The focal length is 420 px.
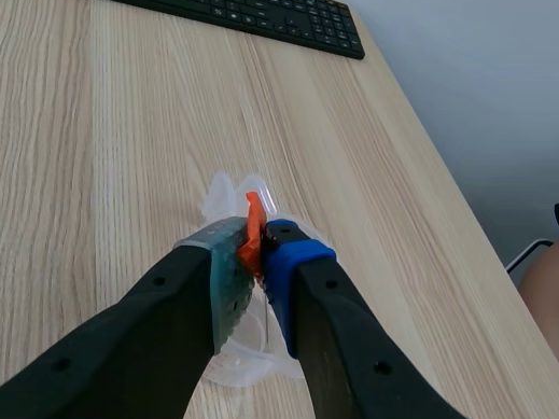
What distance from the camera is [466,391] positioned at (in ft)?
1.071

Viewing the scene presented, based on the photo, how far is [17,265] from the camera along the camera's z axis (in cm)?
27.1

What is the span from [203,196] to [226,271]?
0.812 feet

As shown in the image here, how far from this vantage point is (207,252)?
0.103 metres

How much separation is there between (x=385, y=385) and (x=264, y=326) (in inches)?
9.74

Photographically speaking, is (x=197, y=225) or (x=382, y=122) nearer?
(x=197, y=225)

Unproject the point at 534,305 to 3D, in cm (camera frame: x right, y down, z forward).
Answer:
(33.6, 12.6, 53.2)

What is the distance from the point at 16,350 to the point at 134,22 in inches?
14.07

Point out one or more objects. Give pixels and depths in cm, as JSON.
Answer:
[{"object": "clip", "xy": [253, 227], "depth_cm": 12.7}]

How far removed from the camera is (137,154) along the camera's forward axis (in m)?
0.358

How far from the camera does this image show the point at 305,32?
1.830 feet

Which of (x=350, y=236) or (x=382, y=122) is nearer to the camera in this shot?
(x=350, y=236)

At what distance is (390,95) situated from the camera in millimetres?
565

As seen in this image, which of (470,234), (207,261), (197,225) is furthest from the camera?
(470,234)

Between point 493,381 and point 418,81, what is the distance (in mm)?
521

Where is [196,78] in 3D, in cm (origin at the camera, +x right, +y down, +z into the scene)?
(-8.5, -13.5, 44.4)

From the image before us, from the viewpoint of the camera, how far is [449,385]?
0.324 m

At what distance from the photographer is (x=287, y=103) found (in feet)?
1.549
